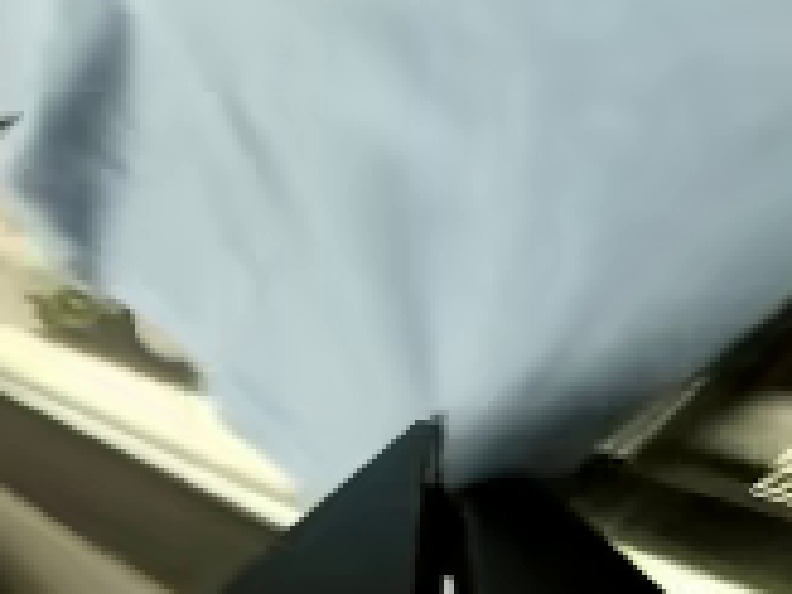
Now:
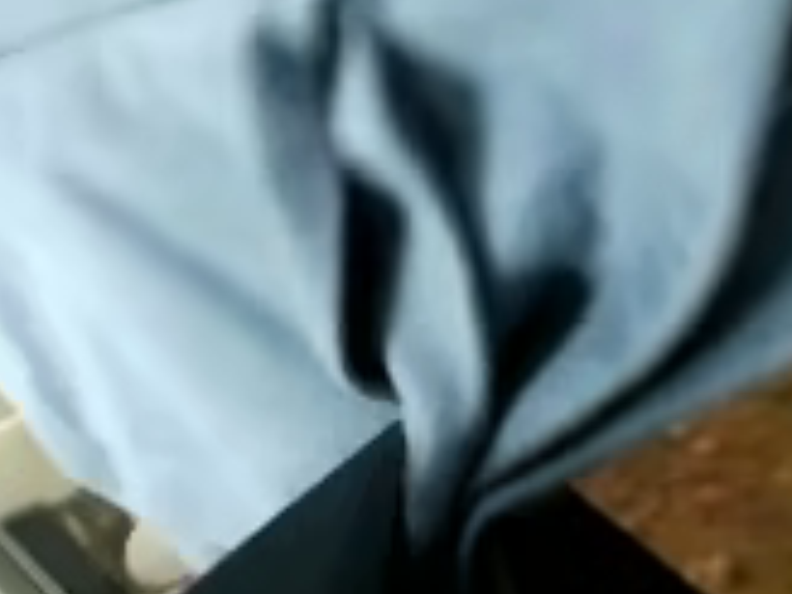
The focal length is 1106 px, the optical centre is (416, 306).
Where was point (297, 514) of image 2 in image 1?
on the gripper
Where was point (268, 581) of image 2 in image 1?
on the gripper
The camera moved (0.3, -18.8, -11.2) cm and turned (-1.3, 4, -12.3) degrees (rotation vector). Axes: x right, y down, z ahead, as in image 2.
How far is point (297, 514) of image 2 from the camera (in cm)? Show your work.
Same point in image 1: it moves with the camera, so can't triangulate
Estimated depth ≈ 12.9 cm
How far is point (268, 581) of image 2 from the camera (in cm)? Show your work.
Same point in image 1: it moves with the camera, so can't triangulate
Estimated depth ≈ 11.4 cm
